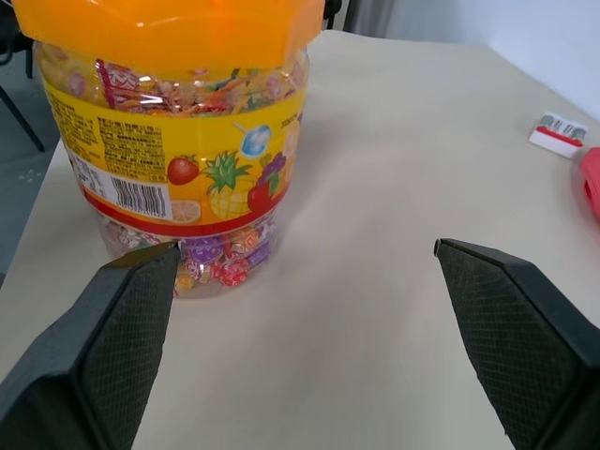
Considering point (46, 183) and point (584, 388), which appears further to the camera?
point (46, 183)

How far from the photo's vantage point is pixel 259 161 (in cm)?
18.6

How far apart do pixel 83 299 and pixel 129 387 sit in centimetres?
1.8

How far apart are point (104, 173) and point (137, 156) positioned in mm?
26

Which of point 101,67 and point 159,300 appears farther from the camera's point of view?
point 101,67

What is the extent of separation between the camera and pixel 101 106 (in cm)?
15.7

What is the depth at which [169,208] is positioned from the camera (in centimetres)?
18.9

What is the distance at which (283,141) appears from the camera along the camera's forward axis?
0.615 feet

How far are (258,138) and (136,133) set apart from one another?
54mm

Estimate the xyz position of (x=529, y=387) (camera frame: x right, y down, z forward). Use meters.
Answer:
(0.042, 0.029, 0.064)

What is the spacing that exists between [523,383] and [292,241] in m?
0.24

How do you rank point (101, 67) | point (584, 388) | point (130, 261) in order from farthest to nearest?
1. point (101, 67)
2. point (130, 261)
3. point (584, 388)

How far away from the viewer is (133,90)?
152 mm

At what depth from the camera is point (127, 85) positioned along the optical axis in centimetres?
15.1

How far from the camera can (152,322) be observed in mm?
79

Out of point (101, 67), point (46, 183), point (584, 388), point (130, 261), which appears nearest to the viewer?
point (584, 388)

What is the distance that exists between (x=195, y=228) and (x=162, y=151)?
0.05 meters

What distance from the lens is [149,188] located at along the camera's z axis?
180 millimetres

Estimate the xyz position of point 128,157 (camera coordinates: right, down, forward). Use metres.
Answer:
(-0.075, -0.030, 0.168)

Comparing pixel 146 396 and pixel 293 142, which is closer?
pixel 146 396

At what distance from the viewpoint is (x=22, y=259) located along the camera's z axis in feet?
0.86

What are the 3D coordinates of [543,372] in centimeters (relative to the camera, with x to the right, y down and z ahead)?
(4.2, 2.6, 6.1)

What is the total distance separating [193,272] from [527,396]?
0.680 feet
